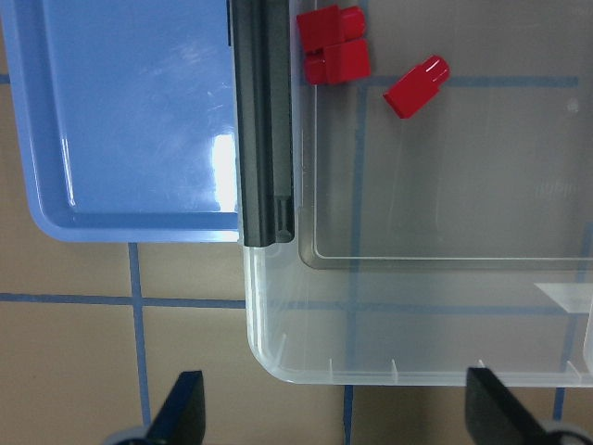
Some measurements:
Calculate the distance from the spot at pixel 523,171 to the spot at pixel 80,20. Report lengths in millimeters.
Taking depth into account, the spot at pixel 523,171 and the spot at pixel 80,20 are 458 millimeters apart.

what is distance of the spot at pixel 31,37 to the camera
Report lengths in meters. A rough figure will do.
From the lens, the spot at pixel 31,37 is about 0.41 meters away.

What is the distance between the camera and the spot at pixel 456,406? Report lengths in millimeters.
From the lens, the spot at pixel 456,406 is about 494 millimeters away.

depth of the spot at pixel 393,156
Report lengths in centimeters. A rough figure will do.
The camera is separated from the spot at pixel 393,156 by 43 centimeters.

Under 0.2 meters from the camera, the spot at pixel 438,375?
No

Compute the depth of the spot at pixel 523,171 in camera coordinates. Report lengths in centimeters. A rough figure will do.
In camera coordinates, the spot at pixel 523,171 has a depth of 43 centimeters.

